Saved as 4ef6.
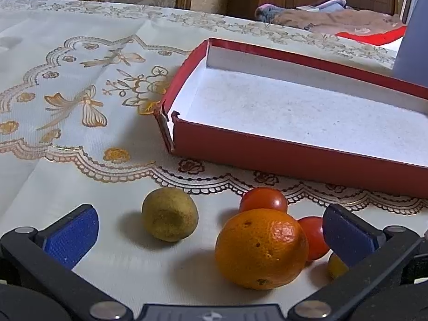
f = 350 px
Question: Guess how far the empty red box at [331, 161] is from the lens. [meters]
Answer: 0.224

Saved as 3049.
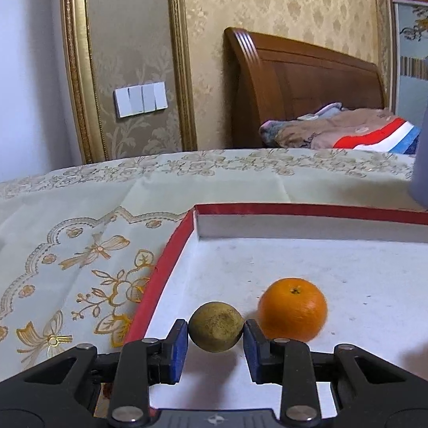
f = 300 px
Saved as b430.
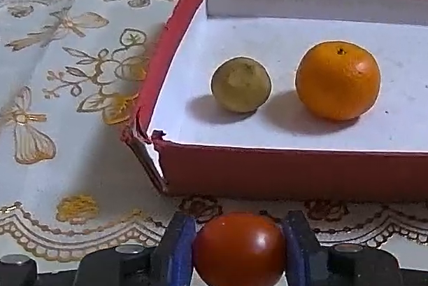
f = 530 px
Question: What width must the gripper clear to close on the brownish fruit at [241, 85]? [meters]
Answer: 0.029

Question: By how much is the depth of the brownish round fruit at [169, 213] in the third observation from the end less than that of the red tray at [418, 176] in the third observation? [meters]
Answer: 0.030

